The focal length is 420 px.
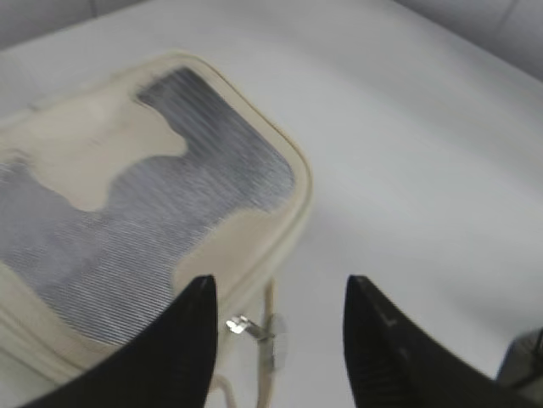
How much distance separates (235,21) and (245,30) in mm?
22

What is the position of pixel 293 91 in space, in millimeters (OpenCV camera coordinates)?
(26, -115, 487)

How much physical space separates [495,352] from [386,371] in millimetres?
300

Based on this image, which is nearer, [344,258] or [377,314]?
[377,314]

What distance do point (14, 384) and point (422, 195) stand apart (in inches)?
14.25

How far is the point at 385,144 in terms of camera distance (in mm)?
457

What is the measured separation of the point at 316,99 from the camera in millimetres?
485

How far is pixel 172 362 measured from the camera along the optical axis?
0.251ft

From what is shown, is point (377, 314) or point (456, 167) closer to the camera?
point (377, 314)

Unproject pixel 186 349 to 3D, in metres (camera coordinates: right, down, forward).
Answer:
(-0.017, 0.032, 0.086)

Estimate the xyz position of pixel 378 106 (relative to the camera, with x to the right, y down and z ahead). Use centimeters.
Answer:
(12.7, -9.9, 49.6)

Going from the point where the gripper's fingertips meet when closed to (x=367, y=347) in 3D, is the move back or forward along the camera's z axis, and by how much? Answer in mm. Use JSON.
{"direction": "back", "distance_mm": 25}

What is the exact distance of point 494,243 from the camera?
15.55 inches

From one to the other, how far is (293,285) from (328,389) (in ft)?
0.26

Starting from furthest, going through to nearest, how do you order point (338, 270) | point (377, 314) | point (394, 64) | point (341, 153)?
point (394, 64) → point (341, 153) → point (338, 270) → point (377, 314)

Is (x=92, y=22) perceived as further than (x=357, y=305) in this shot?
Yes

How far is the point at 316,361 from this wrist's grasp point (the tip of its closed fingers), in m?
0.20

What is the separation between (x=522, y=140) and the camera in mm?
501

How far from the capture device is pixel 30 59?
1.457 ft

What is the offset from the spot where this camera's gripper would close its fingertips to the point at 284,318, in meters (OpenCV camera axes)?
(0.007, 0.061, 0.195)

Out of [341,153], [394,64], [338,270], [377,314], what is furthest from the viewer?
[394,64]

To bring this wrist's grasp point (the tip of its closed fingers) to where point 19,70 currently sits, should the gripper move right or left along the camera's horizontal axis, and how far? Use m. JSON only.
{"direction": "left", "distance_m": 0.260}

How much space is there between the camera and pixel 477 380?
0.07 m

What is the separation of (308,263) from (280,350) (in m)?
0.08

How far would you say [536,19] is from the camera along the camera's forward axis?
1.934 ft

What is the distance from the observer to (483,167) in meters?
0.46
